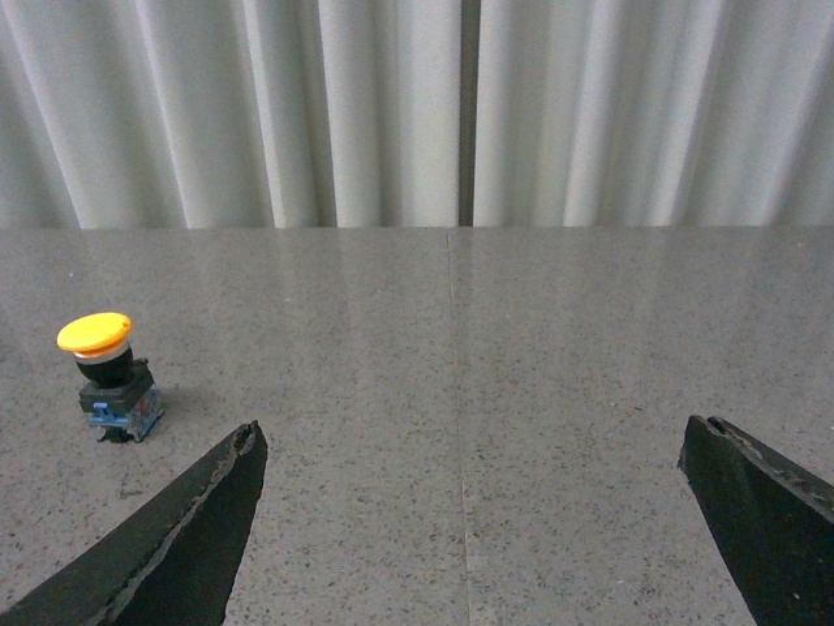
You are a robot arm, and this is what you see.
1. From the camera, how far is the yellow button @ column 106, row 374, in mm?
300 millimeters
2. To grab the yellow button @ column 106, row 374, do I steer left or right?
left
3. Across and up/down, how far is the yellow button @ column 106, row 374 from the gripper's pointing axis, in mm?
190 millimeters left / 109 millimeters down
